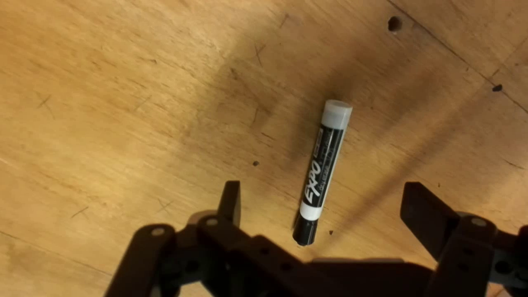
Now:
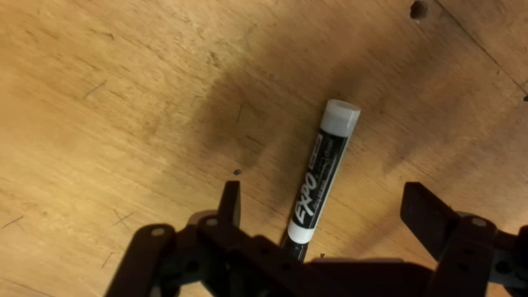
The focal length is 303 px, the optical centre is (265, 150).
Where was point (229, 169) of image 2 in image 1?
[249, 161]
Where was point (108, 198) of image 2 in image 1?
[153, 189]
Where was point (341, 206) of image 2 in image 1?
[343, 188]
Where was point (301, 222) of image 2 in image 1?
[310, 202]
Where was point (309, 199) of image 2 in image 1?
[315, 182]
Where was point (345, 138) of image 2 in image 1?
[341, 130]
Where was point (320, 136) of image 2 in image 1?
[321, 130]
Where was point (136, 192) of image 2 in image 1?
[175, 183]
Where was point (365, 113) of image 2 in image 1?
[358, 109]
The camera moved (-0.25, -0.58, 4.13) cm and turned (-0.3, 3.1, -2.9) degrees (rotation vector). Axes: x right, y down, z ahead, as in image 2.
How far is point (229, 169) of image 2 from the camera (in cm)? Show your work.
Match in image 1: (249, 161)
Lens distortion: small
Without the rotation = (249, 161) rotated by (0.3, -3.1, 2.9) degrees = (232, 158)
Disparity in y = 158 - 169 = -11 px
Pixels from centre = 158 - 150 = 8 px
Depth = (focal length * move down - pixels from centre * move ahead) / disparity = (303 * (-0.58) - 8 * 4.13) / (-11) = (-175.74 - 33.04) / (-11) = -208.78 / (-11) = 19.0 cm
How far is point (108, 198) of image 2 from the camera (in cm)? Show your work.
Match in image 1: (153, 189)
Lens distortion: small
Without the rotation = (153, 189) rotated by (0.3, -3.1, 2.9) degrees = (132, 182)
Disparity in x = 132 - 108 = 24 px
Pixels from centre = 132 - 265 = -133 px
Depth = (focal length * move right - pixels from centre * move ahead) / disparity = (303 * (-0.25) - (-133) * 4.13) / 24 = (-75.75 - (-549.29)) / 24 = 473.54 / 24 = 19.7 cm
